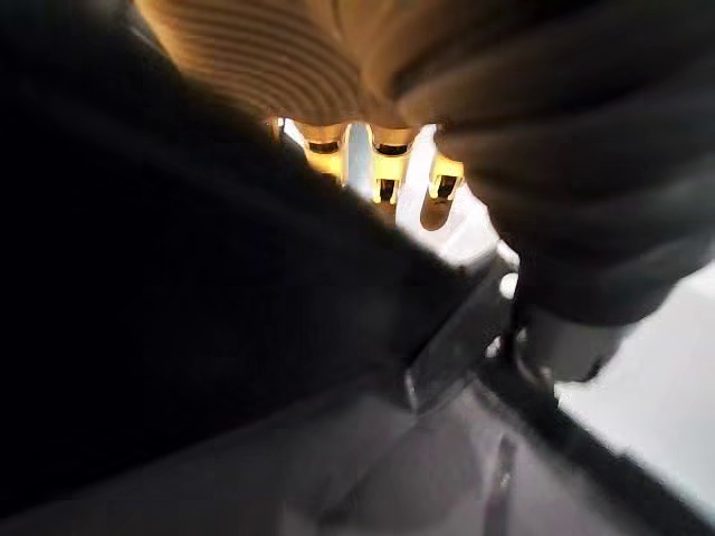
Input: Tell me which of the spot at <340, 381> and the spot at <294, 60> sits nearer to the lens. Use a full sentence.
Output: Comparing how far the spot at <340, 381> and the spot at <294, 60> are from the camera, the nearer is the spot at <294, 60>.
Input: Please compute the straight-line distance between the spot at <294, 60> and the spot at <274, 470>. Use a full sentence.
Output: The spot at <274, 470> lies at a distance from the spot at <294, 60> of about 0.081 m.
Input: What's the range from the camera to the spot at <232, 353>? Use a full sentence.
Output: Along the camera's viewing axis, the spot at <232, 353> is 0.066 m out.
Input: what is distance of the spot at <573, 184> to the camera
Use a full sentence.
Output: From where the picture was taken, the spot at <573, 184> is about 0.072 m away.
